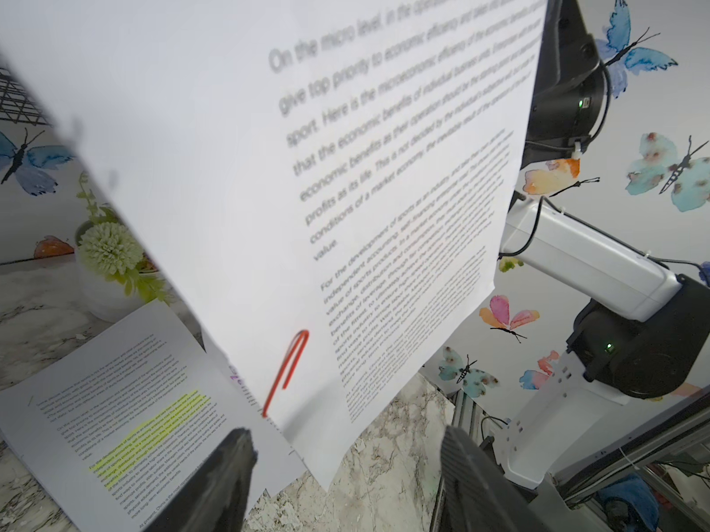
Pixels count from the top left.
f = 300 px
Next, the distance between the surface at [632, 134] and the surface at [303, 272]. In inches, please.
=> 29.6 inches
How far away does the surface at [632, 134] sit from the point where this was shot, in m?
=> 0.582 metres
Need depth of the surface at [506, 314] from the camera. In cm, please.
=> 72.8 centimetres
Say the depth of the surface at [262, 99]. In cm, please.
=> 6.0 centimetres
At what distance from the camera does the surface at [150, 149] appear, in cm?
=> 5.0 centimetres
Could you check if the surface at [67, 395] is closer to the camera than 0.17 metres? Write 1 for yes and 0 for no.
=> 0
